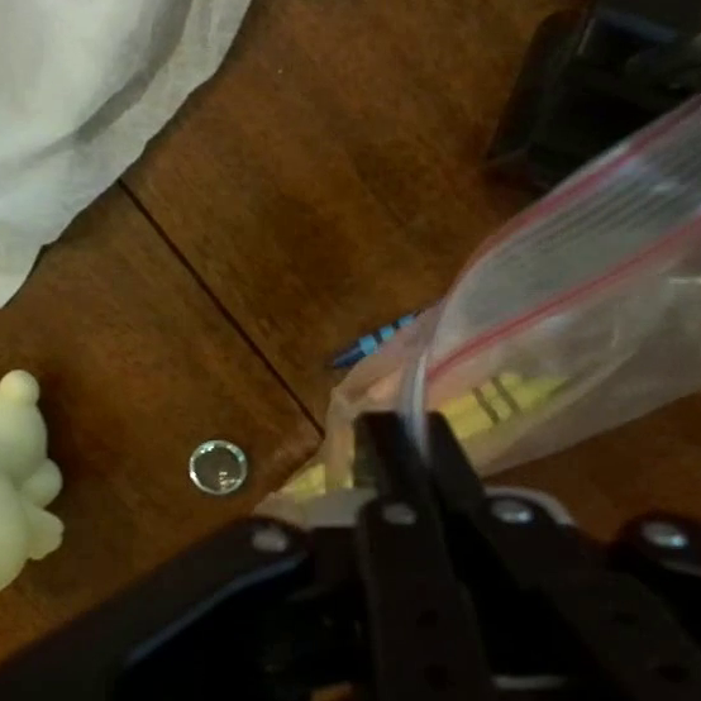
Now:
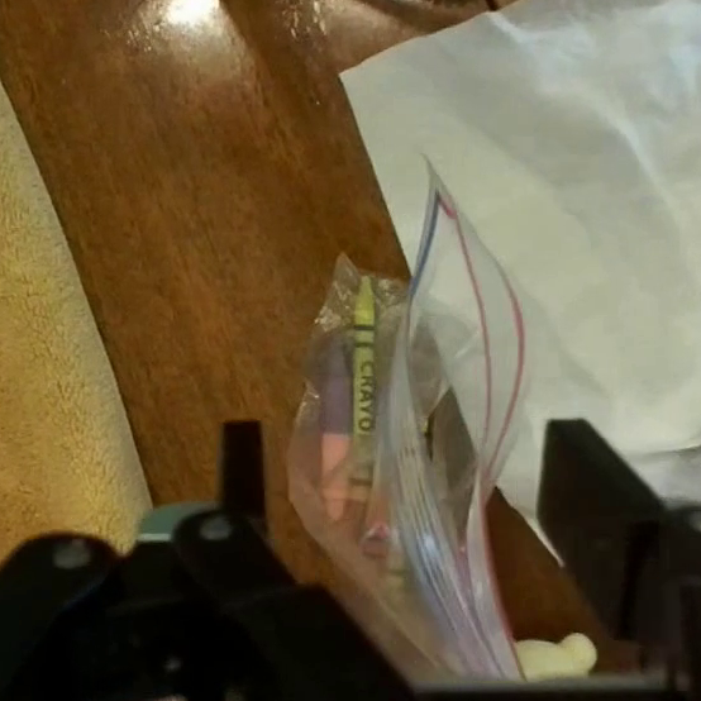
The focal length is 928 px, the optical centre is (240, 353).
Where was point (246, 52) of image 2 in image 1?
out of view
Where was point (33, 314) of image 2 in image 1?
out of view
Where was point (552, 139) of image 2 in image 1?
out of view
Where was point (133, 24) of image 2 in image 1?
out of view
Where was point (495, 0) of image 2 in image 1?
out of view
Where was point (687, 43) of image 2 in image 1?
out of view
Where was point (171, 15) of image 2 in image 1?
out of view
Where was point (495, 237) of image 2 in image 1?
out of view
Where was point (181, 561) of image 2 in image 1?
on the gripper
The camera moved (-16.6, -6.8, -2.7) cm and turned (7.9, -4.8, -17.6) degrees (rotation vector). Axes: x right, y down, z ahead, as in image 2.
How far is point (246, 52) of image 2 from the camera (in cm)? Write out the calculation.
Match in image 1: out of view, so can't triangulate
Depth by eye ≈ 36.4 cm
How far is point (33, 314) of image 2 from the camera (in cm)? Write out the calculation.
Match in image 1: out of view, so can't triangulate
Depth by eye ≈ 36.8 cm
